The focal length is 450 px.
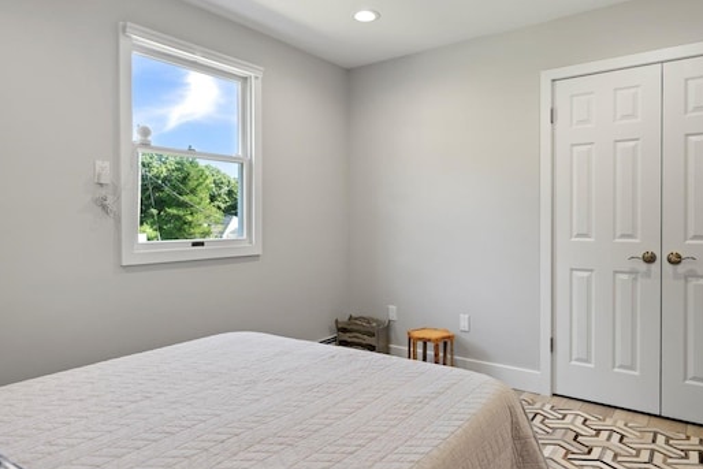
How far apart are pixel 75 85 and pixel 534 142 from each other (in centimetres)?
273

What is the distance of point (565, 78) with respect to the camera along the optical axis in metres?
2.88

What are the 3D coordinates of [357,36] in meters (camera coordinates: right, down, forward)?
(0.05, -1.44, 3.22)

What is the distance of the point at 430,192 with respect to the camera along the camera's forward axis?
11.5ft

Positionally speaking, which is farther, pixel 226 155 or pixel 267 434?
pixel 226 155

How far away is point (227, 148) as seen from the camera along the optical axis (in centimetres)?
311

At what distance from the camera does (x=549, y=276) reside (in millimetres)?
2954

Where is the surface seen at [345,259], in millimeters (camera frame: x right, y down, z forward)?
(-50, 217, 3988)

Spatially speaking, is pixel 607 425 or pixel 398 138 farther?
pixel 398 138

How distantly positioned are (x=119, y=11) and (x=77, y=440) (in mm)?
2195

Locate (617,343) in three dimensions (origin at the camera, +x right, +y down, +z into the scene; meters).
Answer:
(1.67, 0.68, 2.73)

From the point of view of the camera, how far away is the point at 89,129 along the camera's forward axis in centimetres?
233

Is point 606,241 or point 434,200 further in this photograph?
point 434,200

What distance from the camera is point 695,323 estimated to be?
2.48 m

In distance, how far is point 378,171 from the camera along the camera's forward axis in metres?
3.79

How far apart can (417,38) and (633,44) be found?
4.63ft

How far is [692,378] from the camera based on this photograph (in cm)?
250

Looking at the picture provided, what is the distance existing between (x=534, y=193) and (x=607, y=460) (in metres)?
1.64

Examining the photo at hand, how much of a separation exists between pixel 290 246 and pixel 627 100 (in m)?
2.49

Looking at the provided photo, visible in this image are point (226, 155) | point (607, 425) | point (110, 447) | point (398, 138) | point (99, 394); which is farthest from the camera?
point (398, 138)

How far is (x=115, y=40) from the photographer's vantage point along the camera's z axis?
2419 mm

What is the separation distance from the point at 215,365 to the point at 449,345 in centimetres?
206

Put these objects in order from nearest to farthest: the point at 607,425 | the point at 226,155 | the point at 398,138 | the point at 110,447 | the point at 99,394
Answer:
the point at 110,447
the point at 99,394
the point at 607,425
the point at 226,155
the point at 398,138
